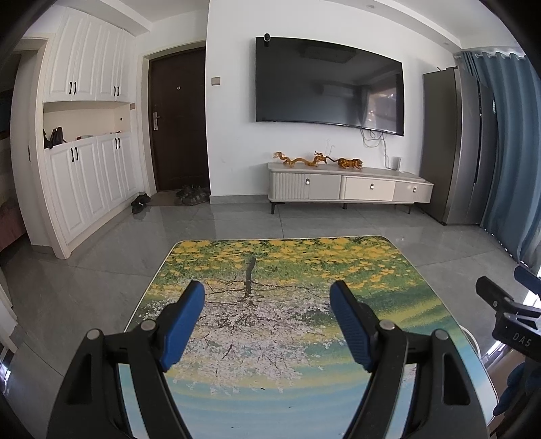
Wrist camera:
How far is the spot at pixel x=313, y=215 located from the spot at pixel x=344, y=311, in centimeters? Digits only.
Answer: 179.6
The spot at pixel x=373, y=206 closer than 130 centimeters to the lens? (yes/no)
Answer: no
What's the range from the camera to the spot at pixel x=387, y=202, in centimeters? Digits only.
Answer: 183.8
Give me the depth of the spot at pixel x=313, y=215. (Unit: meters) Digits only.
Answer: 1.837
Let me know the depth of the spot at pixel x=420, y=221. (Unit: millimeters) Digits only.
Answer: 1757
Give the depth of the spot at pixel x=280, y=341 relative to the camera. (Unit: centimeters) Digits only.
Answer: 27.5
